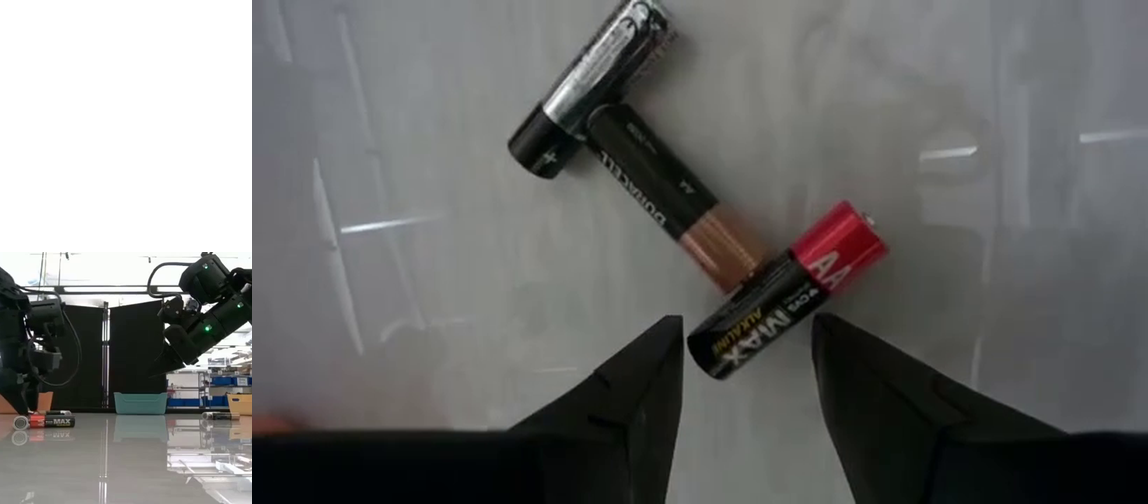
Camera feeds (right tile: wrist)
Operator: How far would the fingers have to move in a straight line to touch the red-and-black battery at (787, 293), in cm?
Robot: Approximately 2.0 cm
